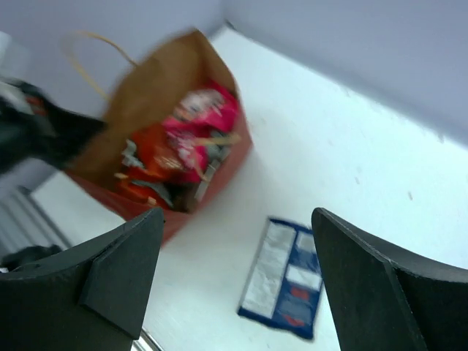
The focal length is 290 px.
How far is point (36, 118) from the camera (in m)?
0.30
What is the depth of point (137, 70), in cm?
44.8
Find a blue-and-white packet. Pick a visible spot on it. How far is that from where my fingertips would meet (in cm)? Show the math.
Where the fingertips would meet: at (237, 214), depth ≈ 14.9 cm
Blue-and-white packet: at (285, 281), depth ≈ 52.3 cm
Ahead = object depth - fingertip depth = 52.3 - 14.9 = 37.4 cm
Right of the fingertips ≈ 8.5 cm
Down from the fingertips ≈ 16.6 cm
Distance = √(ahead² + right² + down²) = √(37.4² + 8.5² + 16.6²) = 41.8 cm
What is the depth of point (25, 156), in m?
0.31
